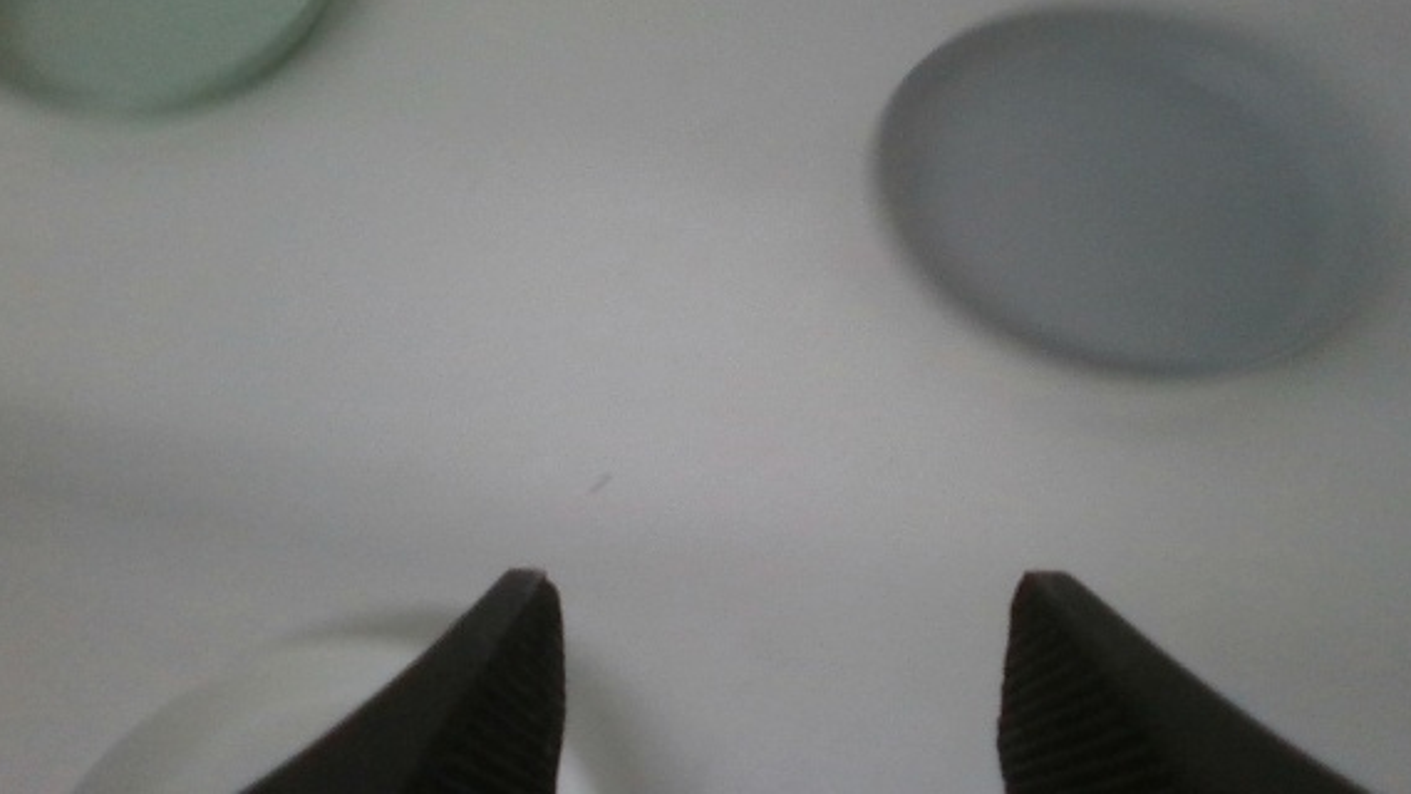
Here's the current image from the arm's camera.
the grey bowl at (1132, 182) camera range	44.0 cm.
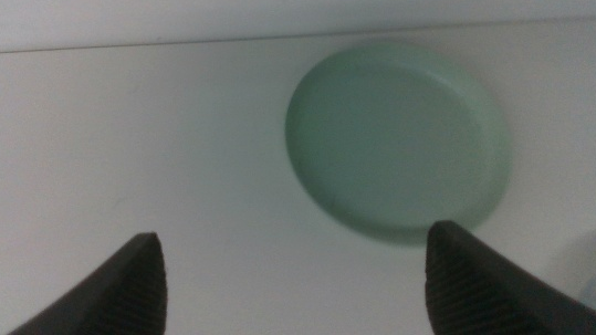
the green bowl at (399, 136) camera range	43.7 cm.
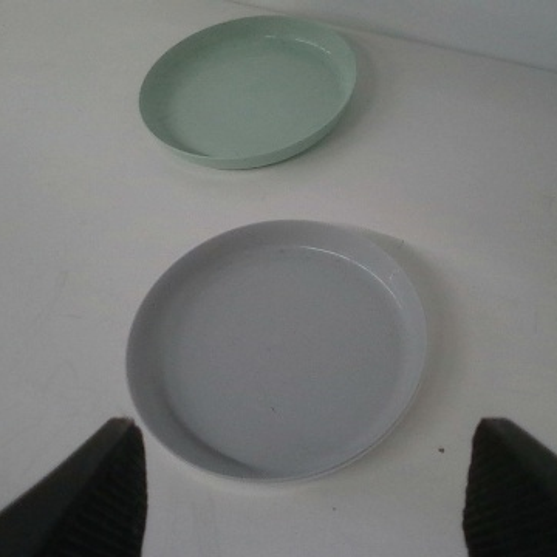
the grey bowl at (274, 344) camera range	45.6 cm.
